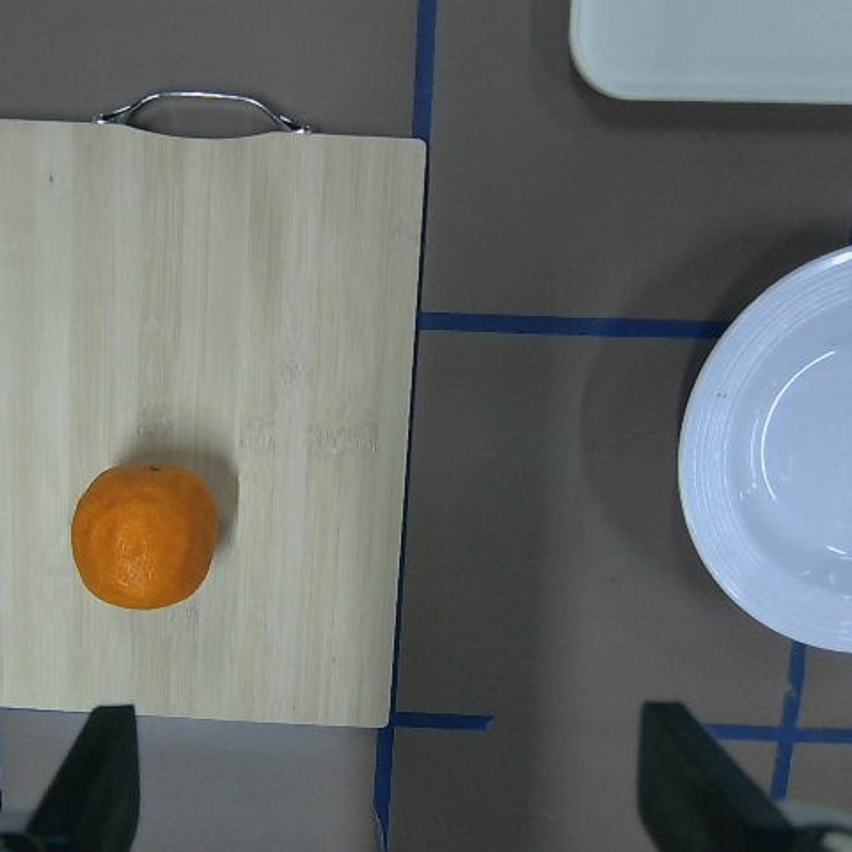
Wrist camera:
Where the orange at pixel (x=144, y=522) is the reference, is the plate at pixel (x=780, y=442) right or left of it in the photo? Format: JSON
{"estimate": "right"}
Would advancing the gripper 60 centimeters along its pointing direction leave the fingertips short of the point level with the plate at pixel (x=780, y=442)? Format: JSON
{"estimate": false}
